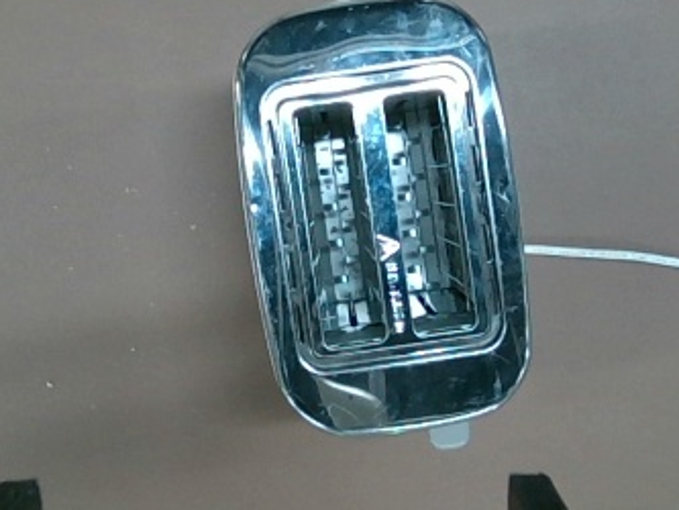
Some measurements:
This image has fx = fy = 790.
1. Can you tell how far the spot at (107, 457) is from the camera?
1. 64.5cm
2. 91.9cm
1
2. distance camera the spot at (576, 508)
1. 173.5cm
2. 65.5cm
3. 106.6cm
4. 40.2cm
2
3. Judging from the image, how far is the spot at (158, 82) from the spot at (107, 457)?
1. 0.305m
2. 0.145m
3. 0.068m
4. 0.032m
1
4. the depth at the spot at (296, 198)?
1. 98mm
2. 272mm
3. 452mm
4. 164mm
3
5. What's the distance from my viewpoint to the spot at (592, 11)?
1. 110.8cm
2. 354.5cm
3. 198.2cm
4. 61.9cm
4
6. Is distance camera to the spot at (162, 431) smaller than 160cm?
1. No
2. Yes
2
